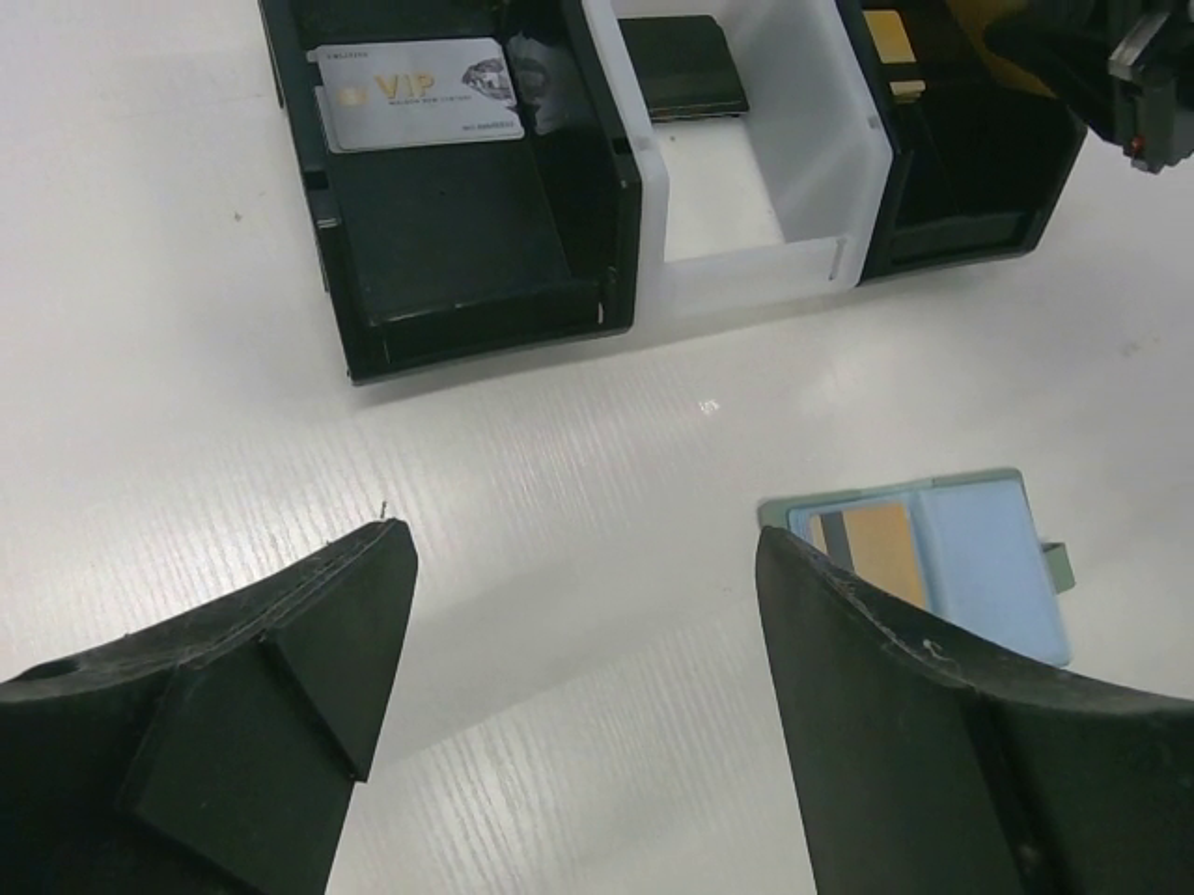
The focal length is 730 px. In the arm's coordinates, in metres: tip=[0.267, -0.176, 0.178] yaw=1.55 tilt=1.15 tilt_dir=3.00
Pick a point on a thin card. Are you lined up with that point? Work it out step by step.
Thin card: pixel (430, 92)
Where the gripper would land if lowered vertically: (489, 576)
Offset right in the image ≈ -0.041 m
Offset up in the image ≈ 0.223 m
Image right, in the arm's axes = (cos(yaw), sin(yaw)) = (cos(1.55), sin(1.55)) = (0.021, 1.000)
Image up, in the arm's axes = (-sin(yaw), cos(yaw)) = (-1.000, 0.021)
Move = offset right × image right + offset up × image up = -0.041 × (0.021, 1.000) + 0.223 × (-1.000, 0.021) = (-0.224, -0.036) m
Goal = tip + move = (0.267, -0.176) + (-0.224, -0.036) = (0.043, -0.212) m
Distance to move = √((-0.224)² + (-0.036)²) = 0.227 m
Lined up (within 0.02 m)? 0.227 ≥ 0.02, so no
